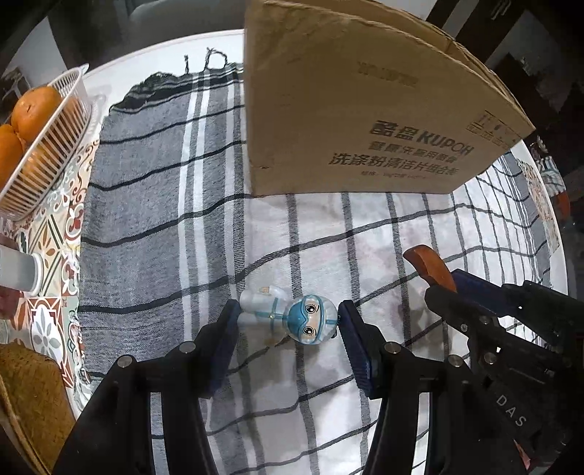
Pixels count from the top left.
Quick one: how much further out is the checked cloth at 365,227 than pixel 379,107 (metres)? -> 0.099
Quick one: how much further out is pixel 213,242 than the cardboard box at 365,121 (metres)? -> 0.064
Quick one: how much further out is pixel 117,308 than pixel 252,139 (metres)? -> 0.029
